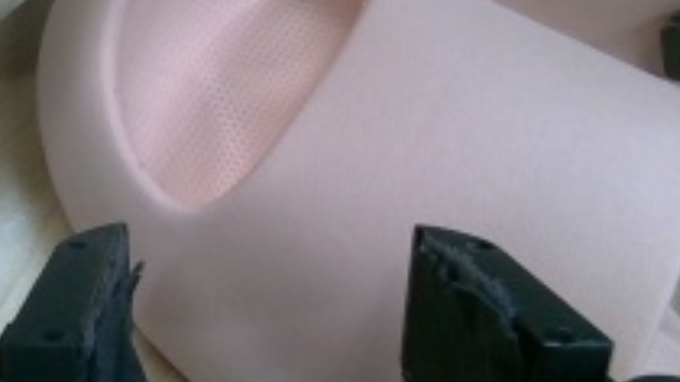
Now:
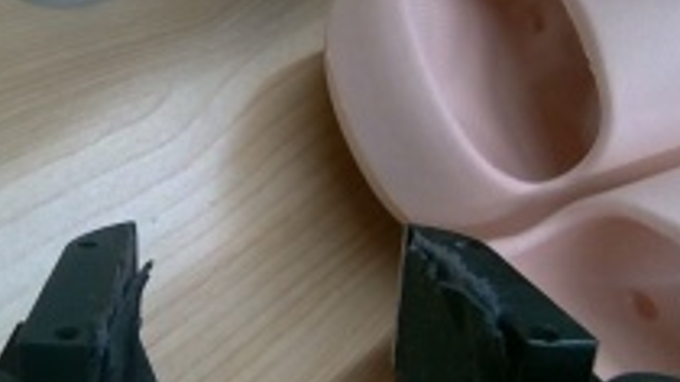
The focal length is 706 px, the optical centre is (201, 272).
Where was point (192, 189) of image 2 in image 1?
hidden
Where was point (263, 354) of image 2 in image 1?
out of view
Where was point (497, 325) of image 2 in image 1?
on the gripper
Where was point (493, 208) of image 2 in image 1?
hidden
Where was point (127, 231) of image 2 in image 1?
on the gripper
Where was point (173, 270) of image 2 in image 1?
out of view
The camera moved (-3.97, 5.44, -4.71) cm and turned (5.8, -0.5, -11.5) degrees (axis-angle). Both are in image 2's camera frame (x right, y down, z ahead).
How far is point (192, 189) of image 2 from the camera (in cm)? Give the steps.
Match in image 1: hidden, so can't triangulate
Estimated depth ≈ 19.9 cm
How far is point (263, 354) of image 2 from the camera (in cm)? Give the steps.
Match in image 1: out of view, so can't triangulate
Estimated depth ≈ 19.0 cm
